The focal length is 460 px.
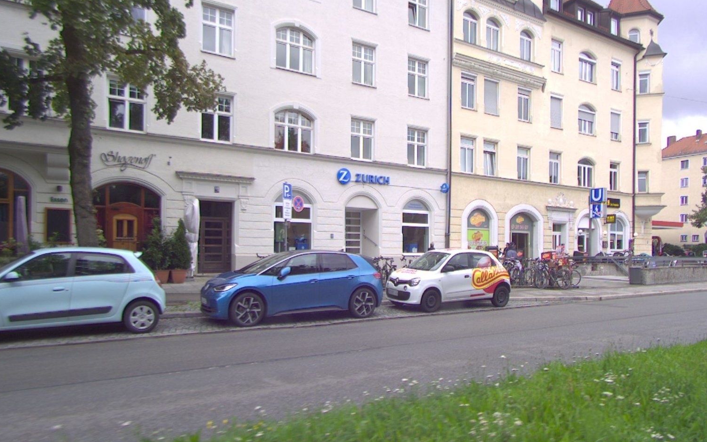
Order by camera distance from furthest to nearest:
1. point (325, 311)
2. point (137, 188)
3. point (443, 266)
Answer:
point (137, 188), point (443, 266), point (325, 311)

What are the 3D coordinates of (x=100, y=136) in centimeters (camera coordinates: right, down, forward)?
(-919, -294, 1698)

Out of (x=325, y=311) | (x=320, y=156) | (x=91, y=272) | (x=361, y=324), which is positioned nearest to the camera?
(x=91, y=272)

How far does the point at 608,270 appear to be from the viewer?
82.5ft

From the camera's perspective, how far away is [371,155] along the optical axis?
22.9 meters

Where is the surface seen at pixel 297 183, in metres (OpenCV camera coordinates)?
(-2.53, -1.61, 20.76)

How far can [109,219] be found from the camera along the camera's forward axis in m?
17.2

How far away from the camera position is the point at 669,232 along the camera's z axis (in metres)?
76.2

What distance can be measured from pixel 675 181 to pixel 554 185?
61.1 metres

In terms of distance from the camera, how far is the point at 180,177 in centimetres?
1831

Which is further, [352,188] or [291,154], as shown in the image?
[352,188]

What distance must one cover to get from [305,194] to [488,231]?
11649 millimetres

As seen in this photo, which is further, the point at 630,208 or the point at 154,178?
the point at 630,208

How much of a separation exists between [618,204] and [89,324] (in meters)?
34.5

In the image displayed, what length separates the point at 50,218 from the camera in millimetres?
16057

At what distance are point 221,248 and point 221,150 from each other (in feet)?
12.8

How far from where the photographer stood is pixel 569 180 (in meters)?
30.5

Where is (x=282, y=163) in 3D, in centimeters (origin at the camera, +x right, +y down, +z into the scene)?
(-312, -244, 2047)

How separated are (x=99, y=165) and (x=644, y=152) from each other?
34932 millimetres

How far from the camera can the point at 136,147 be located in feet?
57.7

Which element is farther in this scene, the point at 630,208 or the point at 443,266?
the point at 630,208

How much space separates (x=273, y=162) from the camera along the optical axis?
66.4 ft

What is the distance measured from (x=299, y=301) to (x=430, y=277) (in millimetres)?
3720
